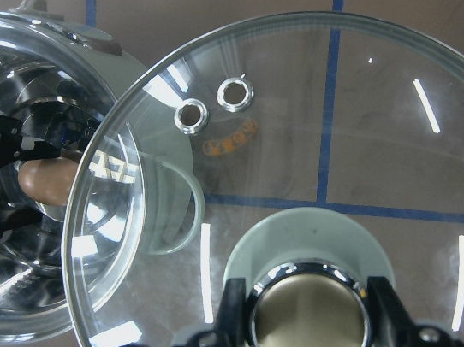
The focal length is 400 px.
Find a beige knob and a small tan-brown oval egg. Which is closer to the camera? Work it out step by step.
Beige knob: pixel (309, 316), depth ~ 12.9 cm
Small tan-brown oval egg: pixel (46, 179), depth ~ 32.5 cm
Comparison: 12.9 < 32.5
Answer: beige knob
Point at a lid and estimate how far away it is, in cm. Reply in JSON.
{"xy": [347, 114], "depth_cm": 34.9}
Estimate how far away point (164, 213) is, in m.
0.255
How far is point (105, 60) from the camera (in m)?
0.296
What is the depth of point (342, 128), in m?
0.361
